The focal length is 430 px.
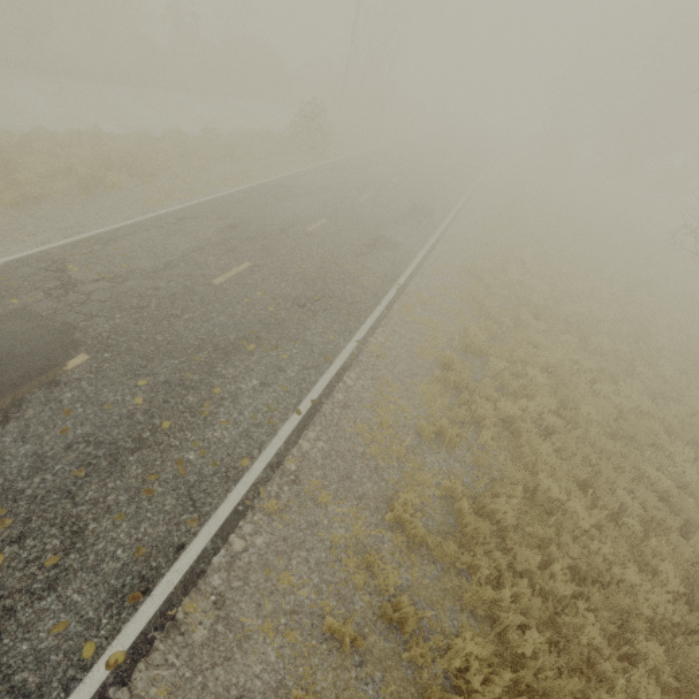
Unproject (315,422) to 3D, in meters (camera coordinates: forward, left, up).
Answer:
(7.95, 0.63, -1.34)

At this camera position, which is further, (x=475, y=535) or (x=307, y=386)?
(x=307, y=386)

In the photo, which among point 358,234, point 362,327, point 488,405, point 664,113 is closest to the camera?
point 488,405

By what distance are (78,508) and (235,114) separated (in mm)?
29396

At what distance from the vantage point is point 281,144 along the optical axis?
2364 cm

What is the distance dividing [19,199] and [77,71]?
20.3 m

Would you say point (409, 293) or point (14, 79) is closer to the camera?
point (409, 293)

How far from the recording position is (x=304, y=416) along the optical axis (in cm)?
788

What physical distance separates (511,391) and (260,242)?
8111 millimetres

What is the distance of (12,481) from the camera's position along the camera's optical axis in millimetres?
5498

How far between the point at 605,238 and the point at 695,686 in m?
25.0

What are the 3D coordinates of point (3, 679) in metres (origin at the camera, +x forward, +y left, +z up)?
(4.14, 3.27, -3.11)

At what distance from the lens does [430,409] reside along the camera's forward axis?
9146 millimetres

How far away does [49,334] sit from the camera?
763 centimetres

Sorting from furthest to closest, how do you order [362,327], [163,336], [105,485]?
[362,327] > [163,336] > [105,485]

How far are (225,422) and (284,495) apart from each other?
5.12ft

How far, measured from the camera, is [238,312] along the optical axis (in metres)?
9.63

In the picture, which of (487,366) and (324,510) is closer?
(324,510)

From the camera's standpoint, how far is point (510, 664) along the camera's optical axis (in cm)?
579

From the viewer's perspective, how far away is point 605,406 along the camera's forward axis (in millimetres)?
10188

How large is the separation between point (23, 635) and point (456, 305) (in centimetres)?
1194
